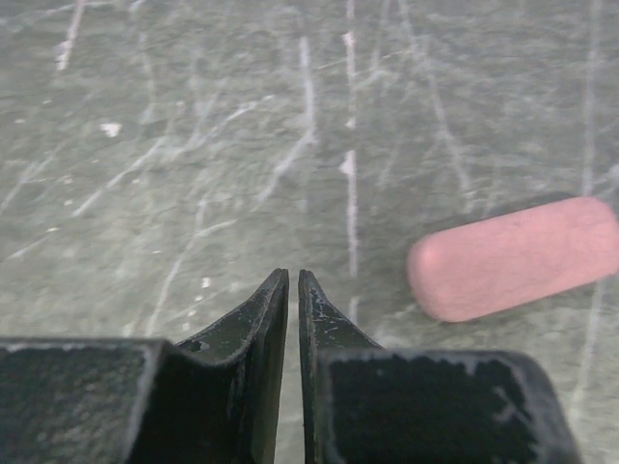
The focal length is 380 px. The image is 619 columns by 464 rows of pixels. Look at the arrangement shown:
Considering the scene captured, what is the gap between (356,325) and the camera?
0.845 feet

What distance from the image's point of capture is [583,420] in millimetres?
257

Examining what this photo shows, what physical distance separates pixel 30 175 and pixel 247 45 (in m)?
0.190

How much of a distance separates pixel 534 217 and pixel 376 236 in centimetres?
10.6

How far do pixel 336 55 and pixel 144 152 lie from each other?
0.175 m

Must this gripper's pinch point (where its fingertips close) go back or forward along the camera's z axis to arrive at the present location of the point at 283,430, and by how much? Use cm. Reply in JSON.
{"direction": "back", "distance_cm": 6.2}

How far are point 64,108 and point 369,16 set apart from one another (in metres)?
0.263

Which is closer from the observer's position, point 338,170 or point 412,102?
point 338,170

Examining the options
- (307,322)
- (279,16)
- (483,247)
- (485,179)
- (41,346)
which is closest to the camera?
(41,346)

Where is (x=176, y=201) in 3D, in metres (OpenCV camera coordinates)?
(-0.093, -0.023, 0.268)

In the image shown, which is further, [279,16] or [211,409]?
[279,16]

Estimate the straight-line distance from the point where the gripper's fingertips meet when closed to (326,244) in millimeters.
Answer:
123

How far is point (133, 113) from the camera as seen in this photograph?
0.928 feet

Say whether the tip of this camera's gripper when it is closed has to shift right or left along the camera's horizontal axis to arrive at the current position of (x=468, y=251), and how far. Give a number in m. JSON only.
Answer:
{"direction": "right", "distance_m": 0.101}

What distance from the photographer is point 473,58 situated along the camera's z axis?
0.336 metres

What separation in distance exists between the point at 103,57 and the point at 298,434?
329 mm

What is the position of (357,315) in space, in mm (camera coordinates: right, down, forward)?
(33, 56, 259)

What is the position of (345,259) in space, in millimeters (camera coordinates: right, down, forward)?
(26, 18, 270)

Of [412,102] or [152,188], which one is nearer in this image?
[152,188]

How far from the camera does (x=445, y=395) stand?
0.102ft

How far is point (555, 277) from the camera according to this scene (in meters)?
0.248

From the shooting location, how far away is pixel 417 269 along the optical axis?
0.248 meters

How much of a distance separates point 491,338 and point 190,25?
33.8cm

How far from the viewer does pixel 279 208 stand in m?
0.275

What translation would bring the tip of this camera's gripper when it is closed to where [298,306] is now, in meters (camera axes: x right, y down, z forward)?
(-0.004, 0.001, -0.045)

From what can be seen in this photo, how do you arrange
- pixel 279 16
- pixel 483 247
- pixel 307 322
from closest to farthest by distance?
1. pixel 307 322
2. pixel 483 247
3. pixel 279 16

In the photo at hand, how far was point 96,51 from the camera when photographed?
0.963ft
